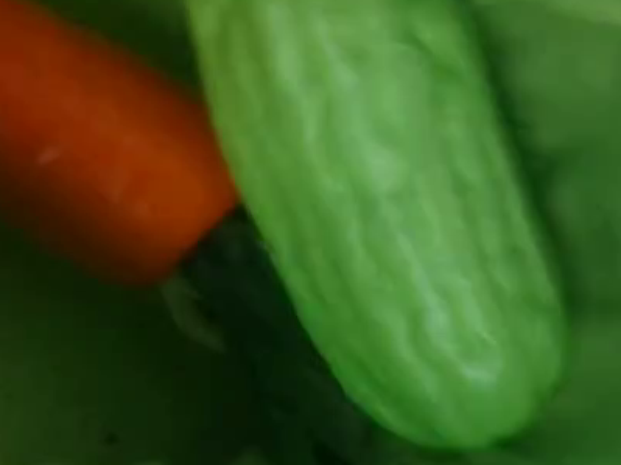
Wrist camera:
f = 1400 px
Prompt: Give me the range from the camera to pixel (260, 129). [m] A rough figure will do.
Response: 0.24

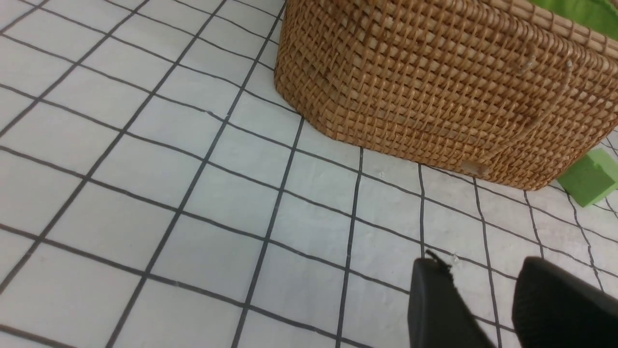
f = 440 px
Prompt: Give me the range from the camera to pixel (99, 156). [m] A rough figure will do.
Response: 0.23

